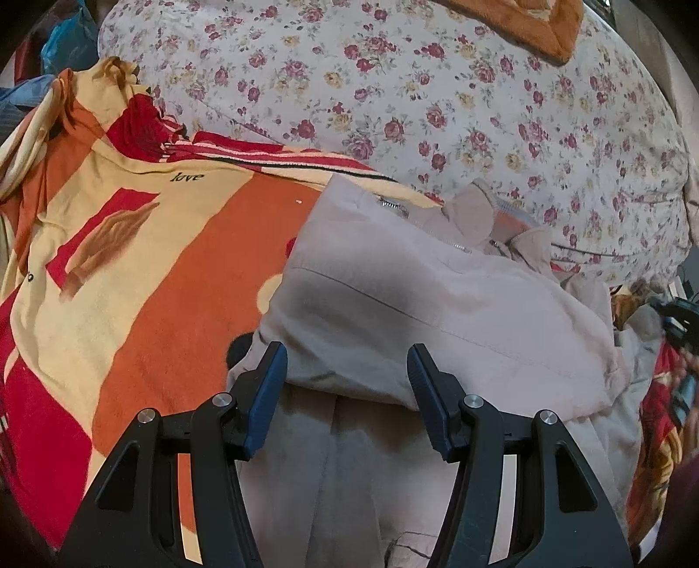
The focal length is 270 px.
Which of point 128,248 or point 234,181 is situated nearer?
point 128,248

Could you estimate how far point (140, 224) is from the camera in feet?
0.61

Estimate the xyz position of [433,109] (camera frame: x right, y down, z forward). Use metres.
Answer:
(0.111, -0.226, 0.277)

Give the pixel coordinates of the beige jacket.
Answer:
(437, 305)

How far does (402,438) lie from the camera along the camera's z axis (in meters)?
0.13

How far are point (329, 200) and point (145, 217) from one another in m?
0.17

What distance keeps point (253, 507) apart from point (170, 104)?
495 millimetres

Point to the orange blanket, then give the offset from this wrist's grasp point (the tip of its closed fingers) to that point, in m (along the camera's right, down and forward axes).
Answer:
[152, 284], offset (-0.146, -0.036, 0.035)

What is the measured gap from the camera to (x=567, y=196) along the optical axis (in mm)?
293

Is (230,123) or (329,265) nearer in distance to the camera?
(329,265)

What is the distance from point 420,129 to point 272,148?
0.629 ft

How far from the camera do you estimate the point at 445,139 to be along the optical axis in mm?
290

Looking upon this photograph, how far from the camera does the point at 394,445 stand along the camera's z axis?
0.416ft

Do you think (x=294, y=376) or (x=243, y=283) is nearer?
(x=294, y=376)

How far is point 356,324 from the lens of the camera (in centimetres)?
13.9

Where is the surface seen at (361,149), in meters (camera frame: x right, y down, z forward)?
(0.020, -0.173, 0.309)

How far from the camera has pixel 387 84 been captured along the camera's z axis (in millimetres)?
271

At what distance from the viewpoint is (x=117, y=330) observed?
0.445 feet

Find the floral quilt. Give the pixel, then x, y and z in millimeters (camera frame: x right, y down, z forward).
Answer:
[437,109], at (117, -227, 277)

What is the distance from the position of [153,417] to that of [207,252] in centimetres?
16.2
